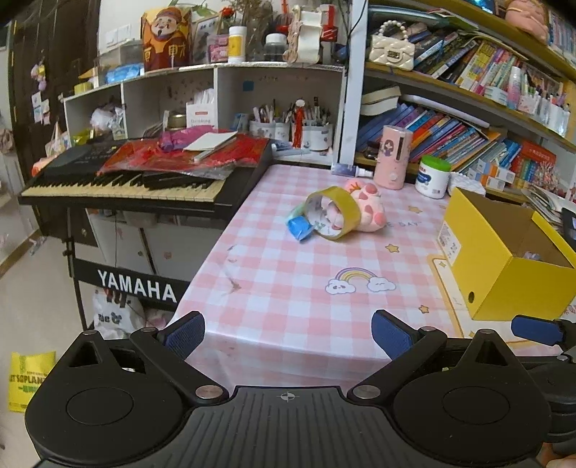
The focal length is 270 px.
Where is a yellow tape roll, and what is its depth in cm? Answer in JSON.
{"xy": [315, 213], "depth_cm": 47.5}
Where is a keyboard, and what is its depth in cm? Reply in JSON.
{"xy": [71, 182], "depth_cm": 62.5}
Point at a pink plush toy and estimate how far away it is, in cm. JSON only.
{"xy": [364, 192], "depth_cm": 46.3}
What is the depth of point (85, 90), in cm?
74.2
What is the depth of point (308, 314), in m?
0.33
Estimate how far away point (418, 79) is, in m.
0.59
